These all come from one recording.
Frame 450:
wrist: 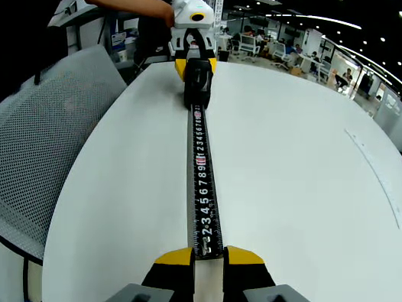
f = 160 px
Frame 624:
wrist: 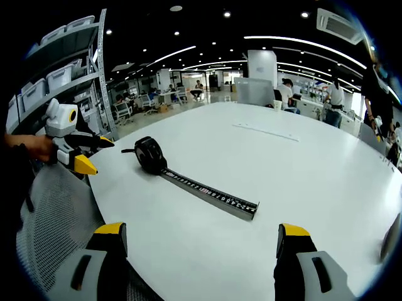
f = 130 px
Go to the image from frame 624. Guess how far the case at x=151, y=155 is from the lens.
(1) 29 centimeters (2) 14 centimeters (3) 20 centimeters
(1) 29 centimeters

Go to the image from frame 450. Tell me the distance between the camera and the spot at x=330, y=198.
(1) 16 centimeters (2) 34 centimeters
(1) 16 centimeters

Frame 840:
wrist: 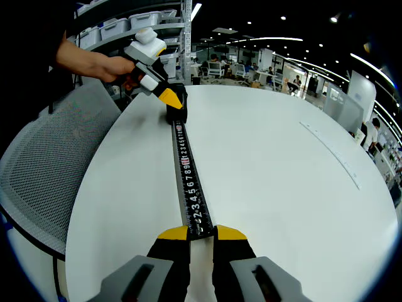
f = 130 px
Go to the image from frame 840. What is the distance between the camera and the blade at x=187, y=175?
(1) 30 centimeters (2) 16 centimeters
(2) 16 centimeters

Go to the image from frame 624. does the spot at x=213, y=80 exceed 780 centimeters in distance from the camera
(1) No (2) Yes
(1) No

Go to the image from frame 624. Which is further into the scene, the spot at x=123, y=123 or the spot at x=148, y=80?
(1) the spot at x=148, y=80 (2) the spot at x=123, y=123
(1) the spot at x=148, y=80

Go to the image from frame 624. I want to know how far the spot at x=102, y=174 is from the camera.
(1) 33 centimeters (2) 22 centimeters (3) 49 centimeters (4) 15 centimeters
(1) 33 centimeters

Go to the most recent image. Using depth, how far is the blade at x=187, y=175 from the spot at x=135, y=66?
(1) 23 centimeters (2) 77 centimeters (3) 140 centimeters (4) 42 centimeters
(1) 23 centimeters

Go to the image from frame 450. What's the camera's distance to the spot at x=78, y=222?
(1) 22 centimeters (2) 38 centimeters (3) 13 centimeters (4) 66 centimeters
(3) 13 centimeters

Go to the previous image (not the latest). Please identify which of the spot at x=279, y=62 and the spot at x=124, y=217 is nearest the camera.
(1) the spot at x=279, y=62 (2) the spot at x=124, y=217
(2) the spot at x=124, y=217

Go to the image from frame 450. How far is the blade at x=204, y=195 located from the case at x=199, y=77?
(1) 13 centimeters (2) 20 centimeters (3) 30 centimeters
(2) 20 centimeters

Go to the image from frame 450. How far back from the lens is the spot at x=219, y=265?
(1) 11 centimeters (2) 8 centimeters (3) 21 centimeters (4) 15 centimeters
(1) 11 centimeters

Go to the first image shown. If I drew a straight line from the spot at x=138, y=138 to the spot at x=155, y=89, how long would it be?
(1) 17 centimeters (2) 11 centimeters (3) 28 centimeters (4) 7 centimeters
(1) 17 centimeters

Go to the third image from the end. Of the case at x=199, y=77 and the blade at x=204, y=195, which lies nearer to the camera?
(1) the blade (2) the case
(1) the blade

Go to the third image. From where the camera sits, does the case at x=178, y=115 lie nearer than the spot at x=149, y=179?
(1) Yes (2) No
(2) No

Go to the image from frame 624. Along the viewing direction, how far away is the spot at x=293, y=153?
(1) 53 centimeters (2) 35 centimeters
(2) 35 centimeters

